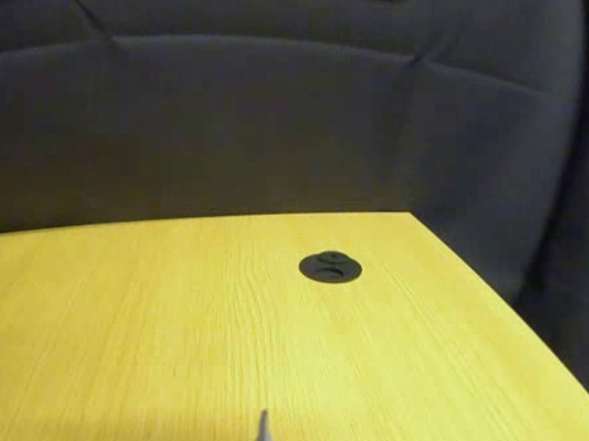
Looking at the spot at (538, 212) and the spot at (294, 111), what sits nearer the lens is the spot at (294, 111).
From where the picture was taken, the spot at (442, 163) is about 48.0 cm away.
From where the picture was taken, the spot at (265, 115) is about 41.2 cm away.
